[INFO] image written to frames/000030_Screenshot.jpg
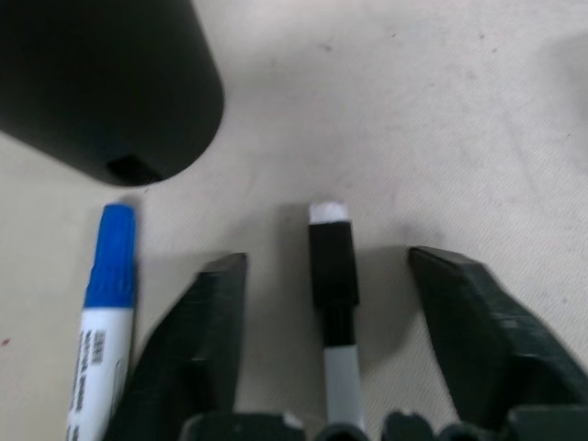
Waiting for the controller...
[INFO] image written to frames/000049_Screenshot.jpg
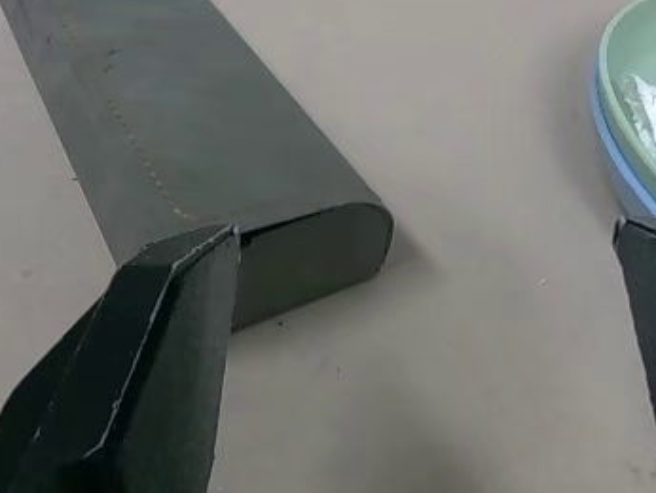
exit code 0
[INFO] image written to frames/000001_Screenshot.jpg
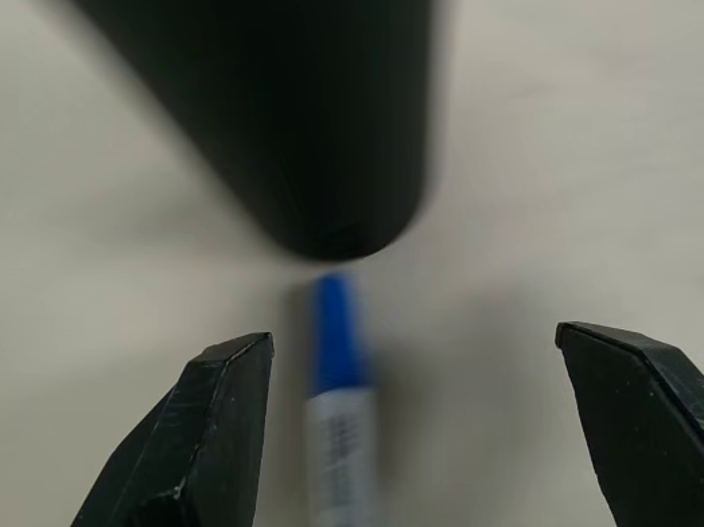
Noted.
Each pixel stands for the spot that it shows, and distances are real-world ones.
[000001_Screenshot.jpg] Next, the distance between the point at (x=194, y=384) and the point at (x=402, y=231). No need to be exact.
Around 4in, point to point.
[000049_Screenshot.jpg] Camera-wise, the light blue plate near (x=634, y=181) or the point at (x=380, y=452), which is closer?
The point at (x=380, y=452) is closer.
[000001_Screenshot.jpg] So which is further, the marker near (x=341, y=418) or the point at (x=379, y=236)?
The point at (x=379, y=236) is further away.
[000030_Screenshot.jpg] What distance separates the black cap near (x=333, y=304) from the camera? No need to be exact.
I'd say 4in.
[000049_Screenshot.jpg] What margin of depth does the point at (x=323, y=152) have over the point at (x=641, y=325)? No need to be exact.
3in.
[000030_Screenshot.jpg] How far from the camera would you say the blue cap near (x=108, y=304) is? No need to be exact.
Approximately 4in.
